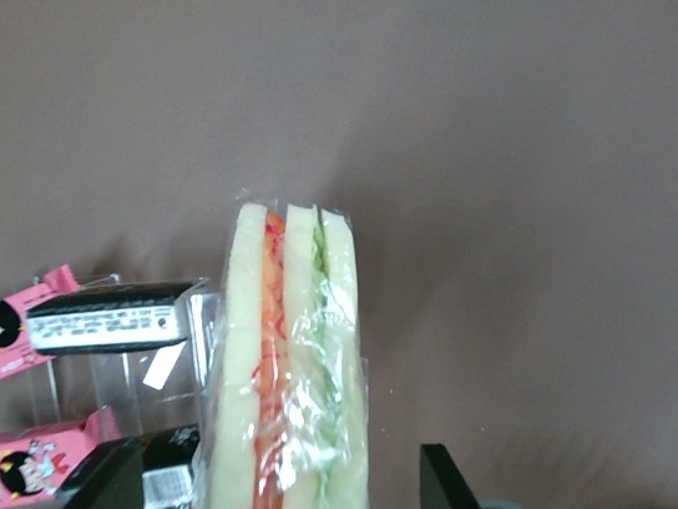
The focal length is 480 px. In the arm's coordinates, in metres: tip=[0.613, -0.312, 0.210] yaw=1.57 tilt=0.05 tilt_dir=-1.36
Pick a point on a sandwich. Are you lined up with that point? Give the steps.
Sandwich: at (286, 422)
Spot straight below the gripper: (285, 450)
Gap right in the image ≈ 0.001 m
Gap up in the image ≈ 0.010 m
Image right, in the arm's axes = (cos(yaw), sin(yaw)) = (cos(1.57), sin(1.57)) = (0.001, 1.000)
Image up, in the arm's axes = (-sin(yaw), cos(yaw)) = (-1.000, 0.001)
Move = gap right × image right + gap up × image up = 0.001 × (0.001, 1.000) + 0.010 × (-1.000, 0.001) = (-0.010, 0.001) m
Goal = tip + move = (0.613, -0.312) + (-0.010, 0.001) = (0.603, -0.311) m
Length of the move = √((-0.010)² + 0.001²) = 0.010 m
Lined up (within 0.02 m)? 0.010 < 0.02, so yes
